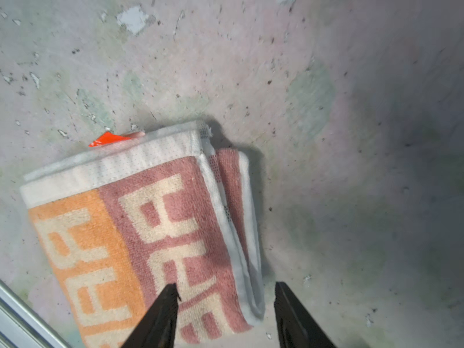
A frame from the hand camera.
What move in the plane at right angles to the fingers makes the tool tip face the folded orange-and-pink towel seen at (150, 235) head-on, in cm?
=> 4.7 left / 0.1 up
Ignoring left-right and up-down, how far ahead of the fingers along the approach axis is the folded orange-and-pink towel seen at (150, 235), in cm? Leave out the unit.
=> 3.7
